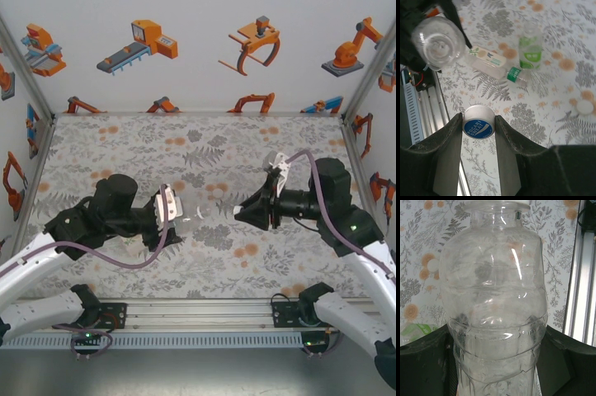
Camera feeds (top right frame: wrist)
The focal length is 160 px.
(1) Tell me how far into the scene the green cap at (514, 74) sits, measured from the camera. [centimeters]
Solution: 44.3 centimeters.
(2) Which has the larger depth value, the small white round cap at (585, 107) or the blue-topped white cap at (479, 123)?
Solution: It's the small white round cap.
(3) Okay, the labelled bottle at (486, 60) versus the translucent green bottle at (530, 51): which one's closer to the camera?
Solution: The translucent green bottle is nearer.
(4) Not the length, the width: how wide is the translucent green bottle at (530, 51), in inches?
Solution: Maybe 2.2 inches.
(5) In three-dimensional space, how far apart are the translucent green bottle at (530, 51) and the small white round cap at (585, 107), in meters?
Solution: I get 0.194 meters.
